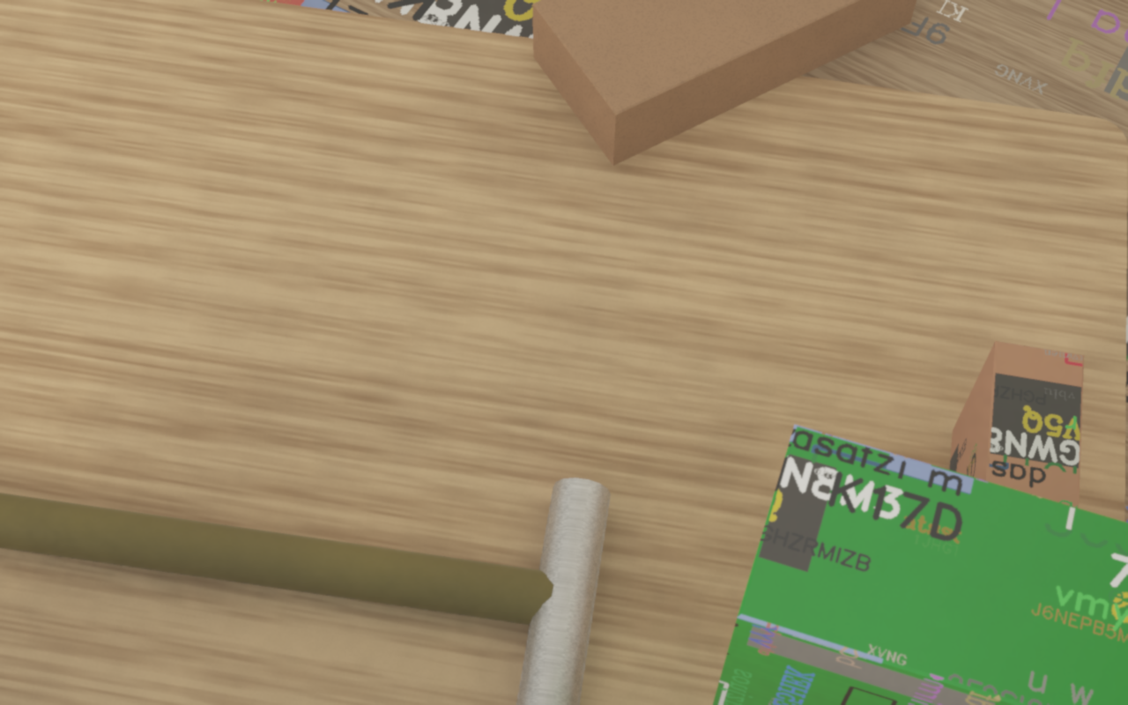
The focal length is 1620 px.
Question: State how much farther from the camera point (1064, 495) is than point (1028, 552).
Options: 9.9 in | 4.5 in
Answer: 9.9 in

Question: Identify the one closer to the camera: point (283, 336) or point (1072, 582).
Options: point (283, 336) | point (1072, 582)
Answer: point (1072, 582)

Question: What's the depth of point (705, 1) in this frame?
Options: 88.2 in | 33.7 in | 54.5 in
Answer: 33.7 in

